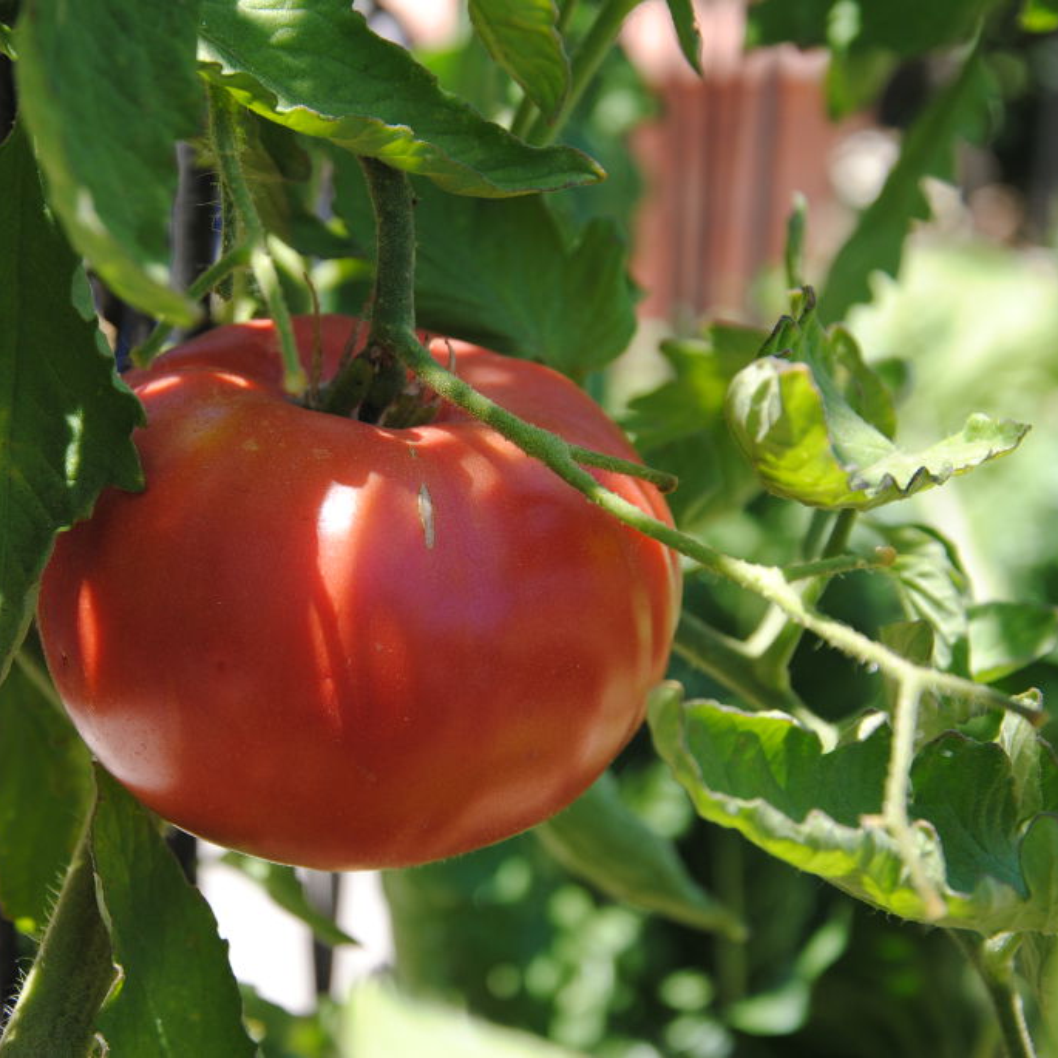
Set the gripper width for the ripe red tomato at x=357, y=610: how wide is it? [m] 0.093 m.
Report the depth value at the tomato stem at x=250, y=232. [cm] 35.1 cm.
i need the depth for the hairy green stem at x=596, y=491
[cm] 35.0 cm.
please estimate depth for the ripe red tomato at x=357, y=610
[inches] 14.0 in.
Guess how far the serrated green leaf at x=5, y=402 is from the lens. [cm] 35.4 cm.
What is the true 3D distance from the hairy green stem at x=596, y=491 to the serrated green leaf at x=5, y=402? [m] 0.086 m.
